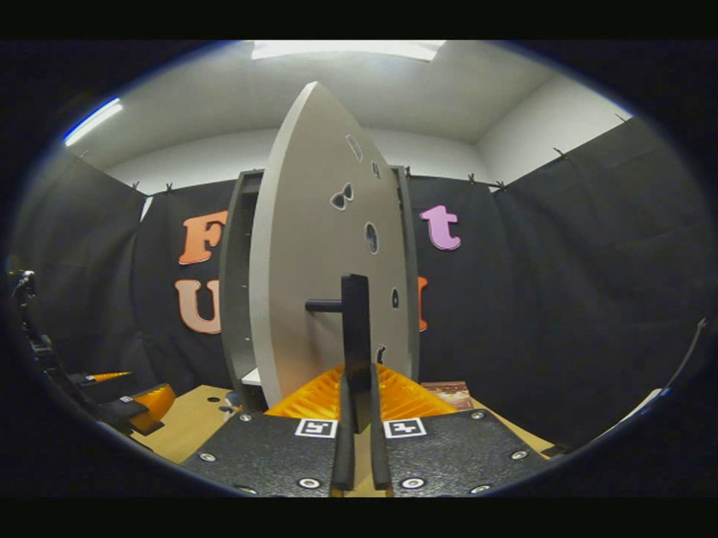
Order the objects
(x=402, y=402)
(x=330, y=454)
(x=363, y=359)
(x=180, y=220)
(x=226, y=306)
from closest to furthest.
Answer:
(x=330, y=454) < (x=402, y=402) < (x=363, y=359) < (x=226, y=306) < (x=180, y=220)

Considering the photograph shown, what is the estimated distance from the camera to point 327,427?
0.065 m

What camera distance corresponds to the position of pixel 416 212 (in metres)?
1.053

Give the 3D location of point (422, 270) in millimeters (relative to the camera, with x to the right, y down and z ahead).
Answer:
(276, 5, 1005)

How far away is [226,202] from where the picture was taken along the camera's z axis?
0.904 meters

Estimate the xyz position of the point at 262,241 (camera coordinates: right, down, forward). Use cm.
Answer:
(-5.3, -1.7, 12.1)

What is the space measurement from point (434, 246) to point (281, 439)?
105.4cm

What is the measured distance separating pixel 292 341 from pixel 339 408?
0.165 ft

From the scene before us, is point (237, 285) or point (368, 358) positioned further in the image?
point (237, 285)

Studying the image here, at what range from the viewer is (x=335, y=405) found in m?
0.091

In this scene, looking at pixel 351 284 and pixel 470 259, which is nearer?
pixel 351 284

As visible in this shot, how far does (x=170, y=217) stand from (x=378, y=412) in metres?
1.277

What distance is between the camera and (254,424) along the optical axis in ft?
0.201

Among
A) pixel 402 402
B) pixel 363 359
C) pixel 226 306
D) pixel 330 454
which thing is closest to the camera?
pixel 330 454

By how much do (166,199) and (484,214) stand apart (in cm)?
162.8

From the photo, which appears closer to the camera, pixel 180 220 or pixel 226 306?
pixel 226 306

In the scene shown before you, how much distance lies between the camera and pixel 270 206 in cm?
12.6

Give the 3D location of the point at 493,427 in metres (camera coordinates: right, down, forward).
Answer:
(0.045, 0.060, 0.053)

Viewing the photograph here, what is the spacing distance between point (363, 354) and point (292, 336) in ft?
0.135

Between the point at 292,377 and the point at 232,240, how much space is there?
375mm

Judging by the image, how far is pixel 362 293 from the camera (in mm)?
131

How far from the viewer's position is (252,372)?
0.411 m

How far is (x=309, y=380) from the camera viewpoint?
12.6cm
